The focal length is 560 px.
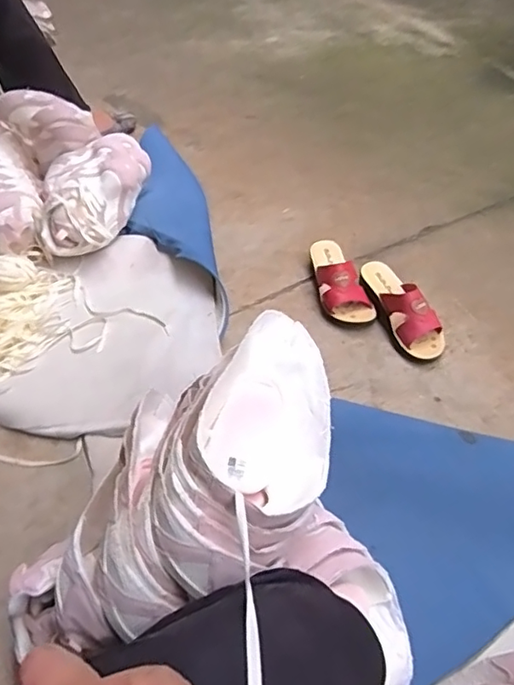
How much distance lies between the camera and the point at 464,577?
0.696 m

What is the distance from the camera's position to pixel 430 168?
4.279 ft

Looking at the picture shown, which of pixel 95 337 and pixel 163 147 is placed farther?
pixel 163 147

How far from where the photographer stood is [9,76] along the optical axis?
1.308 metres

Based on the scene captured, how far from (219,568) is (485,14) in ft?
7.102

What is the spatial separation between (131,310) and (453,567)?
67.8 centimetres

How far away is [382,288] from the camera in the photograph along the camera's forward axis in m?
1.019

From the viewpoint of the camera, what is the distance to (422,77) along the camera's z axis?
1.661 metres

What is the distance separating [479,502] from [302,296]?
0.509m

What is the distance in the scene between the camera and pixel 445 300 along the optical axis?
1054 millimetres

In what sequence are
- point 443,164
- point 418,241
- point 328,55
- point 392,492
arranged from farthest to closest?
point 328,55 > point 443,164 > point 418,241 > point 392,492

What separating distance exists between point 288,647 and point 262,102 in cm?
151.1

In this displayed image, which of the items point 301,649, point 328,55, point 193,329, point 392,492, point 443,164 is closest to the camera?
point 301,649

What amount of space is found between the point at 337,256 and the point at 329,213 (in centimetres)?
18.8

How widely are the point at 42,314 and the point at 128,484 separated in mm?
610

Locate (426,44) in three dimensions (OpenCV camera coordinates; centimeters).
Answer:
(56.8, -99.8, 182.7)

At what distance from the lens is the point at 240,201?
1295 mm

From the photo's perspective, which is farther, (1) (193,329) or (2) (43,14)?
(2) (43,14)

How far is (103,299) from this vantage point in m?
1.065

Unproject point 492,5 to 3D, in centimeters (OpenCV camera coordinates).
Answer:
(86.5, -124.0, 199.7)

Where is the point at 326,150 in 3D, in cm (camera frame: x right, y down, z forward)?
(17.8, -49.1, 140.5)

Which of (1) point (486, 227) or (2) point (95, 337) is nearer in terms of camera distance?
(2) point (95, 337)

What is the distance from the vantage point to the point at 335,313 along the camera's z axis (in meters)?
1.015
